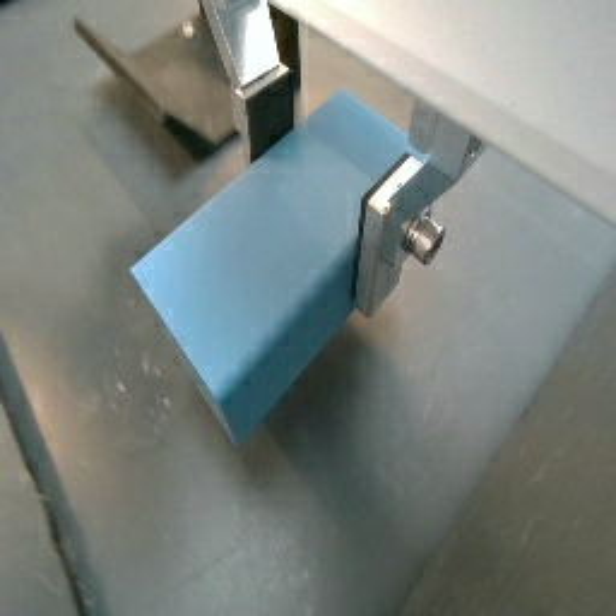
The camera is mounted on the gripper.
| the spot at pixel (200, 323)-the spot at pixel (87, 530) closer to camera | The spot at pixel (200, 323) |
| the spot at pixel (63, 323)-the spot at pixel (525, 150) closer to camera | The spot at pixel (525, 150) |
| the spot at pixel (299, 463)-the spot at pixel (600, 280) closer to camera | The spot at pixel (299, 463) |
